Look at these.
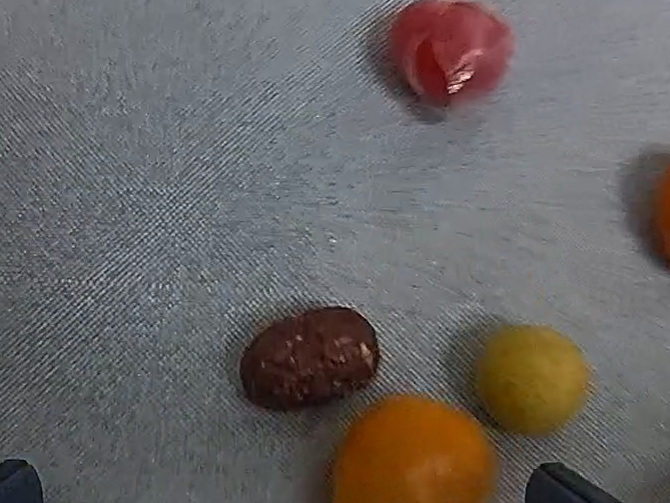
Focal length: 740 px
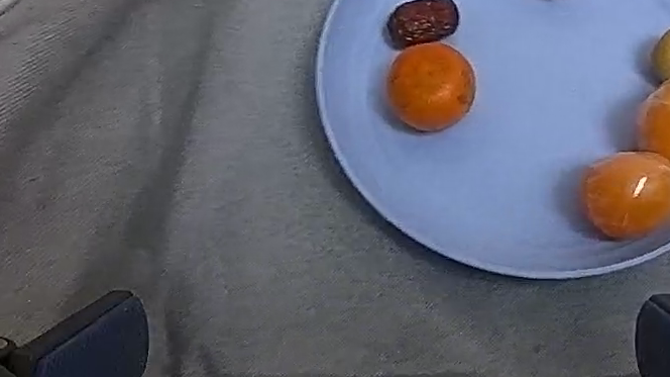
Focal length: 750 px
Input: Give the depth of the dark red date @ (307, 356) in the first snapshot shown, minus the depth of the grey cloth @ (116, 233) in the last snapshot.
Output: -76mm.
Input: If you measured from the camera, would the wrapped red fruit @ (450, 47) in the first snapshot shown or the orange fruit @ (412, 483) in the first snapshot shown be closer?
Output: The orange fruit.
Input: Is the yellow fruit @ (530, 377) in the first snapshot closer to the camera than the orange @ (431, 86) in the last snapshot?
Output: Yes.
